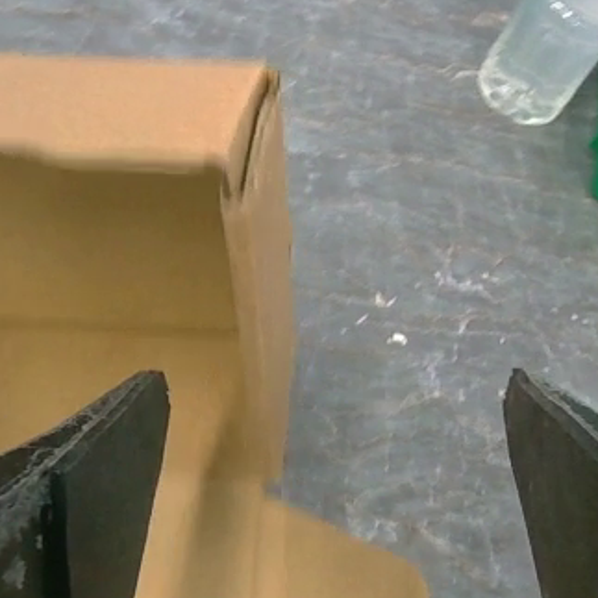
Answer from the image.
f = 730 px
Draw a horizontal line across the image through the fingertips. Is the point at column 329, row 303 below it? no
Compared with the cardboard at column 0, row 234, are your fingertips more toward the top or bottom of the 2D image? bottom
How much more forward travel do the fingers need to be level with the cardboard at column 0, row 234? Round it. 6 cm
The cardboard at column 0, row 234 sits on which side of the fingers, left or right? left
